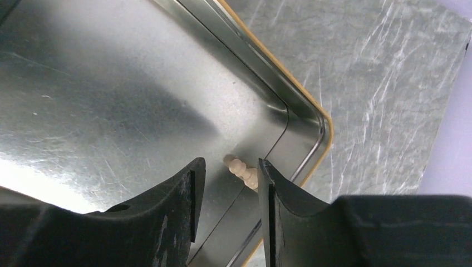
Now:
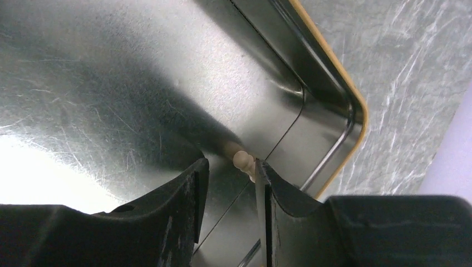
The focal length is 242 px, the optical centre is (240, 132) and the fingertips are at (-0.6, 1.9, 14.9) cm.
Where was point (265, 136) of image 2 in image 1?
[256, 146]
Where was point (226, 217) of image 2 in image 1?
[225, 218]
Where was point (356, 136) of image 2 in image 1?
[326, 142]
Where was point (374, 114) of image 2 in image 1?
[356, 128]
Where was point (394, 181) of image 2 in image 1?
[386, 192]
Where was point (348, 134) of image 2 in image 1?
[321, 142]
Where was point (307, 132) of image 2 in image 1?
[291, 143]
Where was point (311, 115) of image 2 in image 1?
[295, 128]
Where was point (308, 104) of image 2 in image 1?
[291, 120]
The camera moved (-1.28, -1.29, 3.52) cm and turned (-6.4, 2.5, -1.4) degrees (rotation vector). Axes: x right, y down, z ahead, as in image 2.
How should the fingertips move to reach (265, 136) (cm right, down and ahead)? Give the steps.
Same point in image 1: (256, 146)
Lens distortion: small
Corrected for the turn = (256, 146) rotated by (6.4, -2.5, 1.4) degrees = (245, 119)
Parallax in x = 245 - 265 = -20 px
Pixels from centre = 245 - 240 = 5 px
Depth = (focal length × move right - pixels from centre × move ahead) / parallax = (242 × (-1.28) - 5 × 3.52) / (-20) = (-309.76 - 17.6) / (-20) = -327.36 / (-20) = 16.4 cm
Right of the camera = (x - centre x) × depth / focal length = (265 - 240) × 16.4 / 242 = 1.7 cm
Down from the camera = (y - centre y) × depth / focal length = (136 - 132) × 16.4 / 242 = 0.3 cm
From the fingertips = (right, down, depth) - fingertips = (1.7, 0.3, 16.4) - (-0.6, 1.9, 14.9) = (2.3, -1.6, 1.5) cm
Between the fingers? no
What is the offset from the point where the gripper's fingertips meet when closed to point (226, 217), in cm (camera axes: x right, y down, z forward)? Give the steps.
Same point in image 1: (225, 218)
Lens distortion: small
Corrected for the turn = (225, 218) rotated by (6.4, -2.5, 1.4) degrees = (213, 188)
Parallax in y = 188 - 217 = -29 px
Pixels from centre = 188 - 132 = 56 px
Depth = (focal length × move down - pixels from centre × move ahead) / parallax = (242 × (-1.29) - 56 × 3.52) / (-29) = (-312.18 - 197.12) / (-29) = -509.3 / (-29) = 17.6 cm
Right of the camera = (x - centre x) × depth / focal length = (226 - 240) × 17.6 / 242 = -1.0 cm
Down from the camera = (y - centre y) × depth / focal length = (217 - 132) × 17.6 / 242 = 6.2 cm
From the fingertips = (right, down, depth) - fingertips = (-1.0, 6.2, 17.6) - (-0.6, 1.9, 14.9) = (-0.4, 4.3, 2.7) cm
Between the fingers? no
